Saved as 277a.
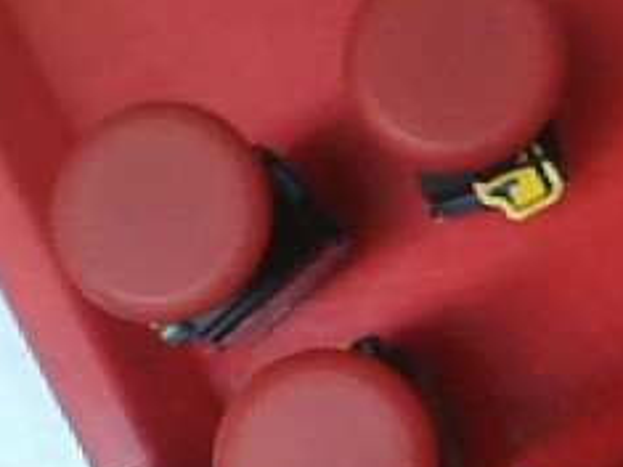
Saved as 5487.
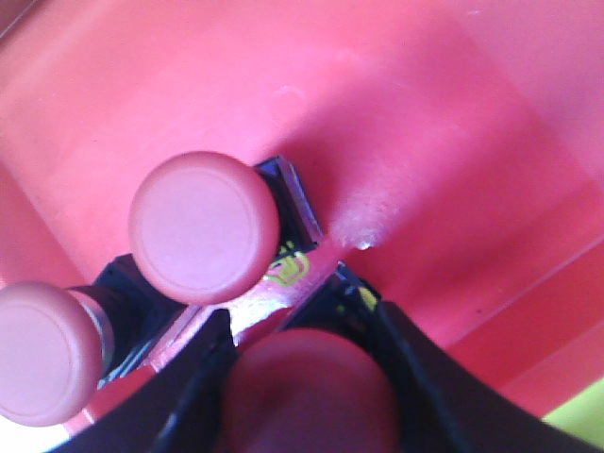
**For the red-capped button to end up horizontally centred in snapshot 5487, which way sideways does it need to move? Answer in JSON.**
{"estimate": "right"}

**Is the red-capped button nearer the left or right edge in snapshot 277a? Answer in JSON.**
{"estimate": "left"}

